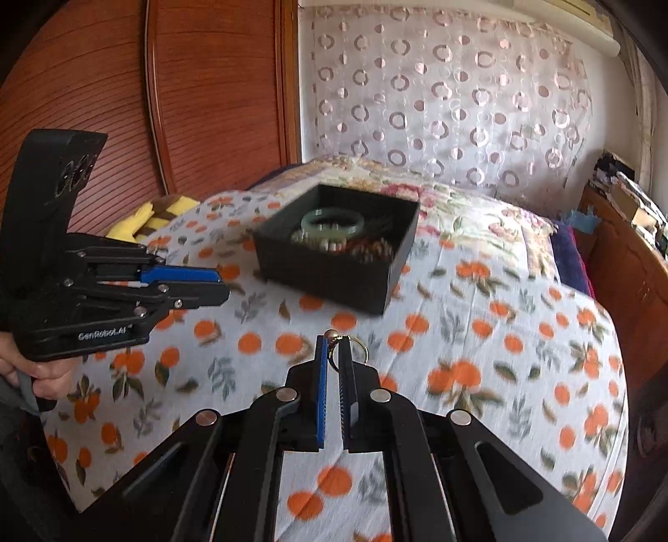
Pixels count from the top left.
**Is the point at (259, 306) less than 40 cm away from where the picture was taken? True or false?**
true

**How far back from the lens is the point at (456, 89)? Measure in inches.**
51.6 in

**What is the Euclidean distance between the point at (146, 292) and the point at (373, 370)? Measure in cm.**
12.2 cm

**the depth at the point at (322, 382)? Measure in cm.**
8.6 cm

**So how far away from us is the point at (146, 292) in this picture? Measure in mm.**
113 mm

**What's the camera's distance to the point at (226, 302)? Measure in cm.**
23.3 cm

